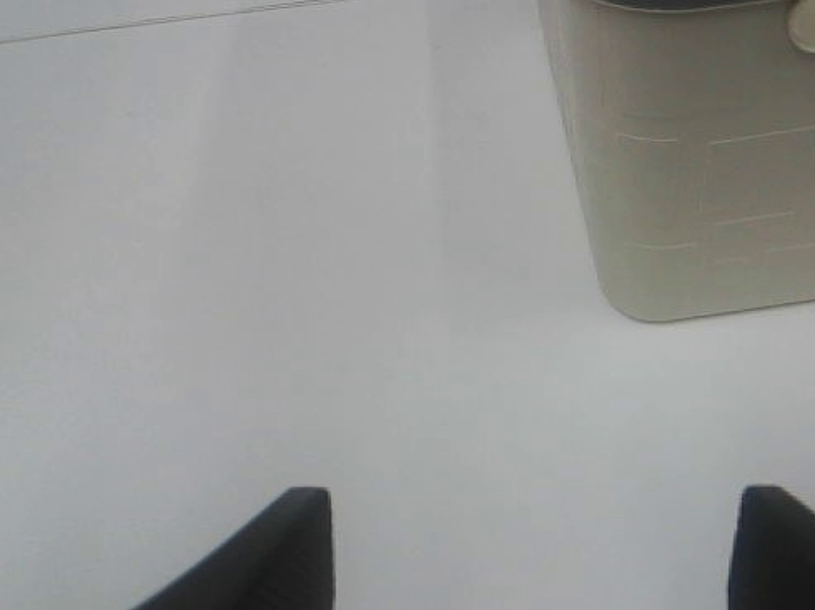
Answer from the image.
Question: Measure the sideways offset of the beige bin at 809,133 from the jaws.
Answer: Should be 11.6 centimetres to the right.

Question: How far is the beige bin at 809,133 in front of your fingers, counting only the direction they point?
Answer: 23.8 centimetres more.

